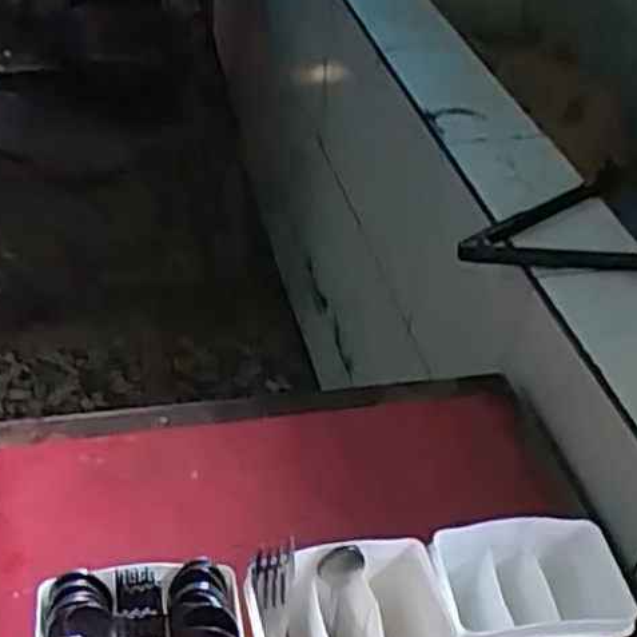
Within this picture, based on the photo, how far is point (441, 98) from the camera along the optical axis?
1396mm

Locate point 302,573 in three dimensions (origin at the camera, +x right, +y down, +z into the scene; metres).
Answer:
(-0.011, 0.170, 0.579)

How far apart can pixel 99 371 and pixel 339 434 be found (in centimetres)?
116.1

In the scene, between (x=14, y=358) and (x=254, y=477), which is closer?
(x=254, y=477)

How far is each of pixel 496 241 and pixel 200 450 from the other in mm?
419

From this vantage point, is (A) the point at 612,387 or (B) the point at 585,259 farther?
(B) the point at 585,259

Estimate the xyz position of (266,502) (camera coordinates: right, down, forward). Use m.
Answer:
(-0.050, 0.177, 0.838)

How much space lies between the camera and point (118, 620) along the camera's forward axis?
502 mm

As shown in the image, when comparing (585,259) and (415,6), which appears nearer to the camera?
(585,259)

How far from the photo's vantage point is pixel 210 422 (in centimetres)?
88.5

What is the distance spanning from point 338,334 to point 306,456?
37.53 inches

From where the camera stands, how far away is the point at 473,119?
4.087ft

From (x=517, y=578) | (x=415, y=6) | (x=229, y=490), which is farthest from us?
(x=415, y=6)

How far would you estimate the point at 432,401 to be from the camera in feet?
3.11

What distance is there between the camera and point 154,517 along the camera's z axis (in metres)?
0.81

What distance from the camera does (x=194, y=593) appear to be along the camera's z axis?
1.713 feet

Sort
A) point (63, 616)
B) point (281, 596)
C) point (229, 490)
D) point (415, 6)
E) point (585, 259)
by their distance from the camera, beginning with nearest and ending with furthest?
point (63, 616)
point (281, 596)
point (229, 490)
point (585, 259)
point (415, 6)

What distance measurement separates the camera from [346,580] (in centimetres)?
58.8

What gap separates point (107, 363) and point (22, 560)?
124.3 centimetres

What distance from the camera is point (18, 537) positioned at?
0.76m

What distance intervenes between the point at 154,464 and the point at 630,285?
53.0 centimetres

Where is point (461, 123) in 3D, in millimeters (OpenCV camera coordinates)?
(196, -264, 1253)

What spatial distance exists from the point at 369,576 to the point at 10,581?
316 millimetres
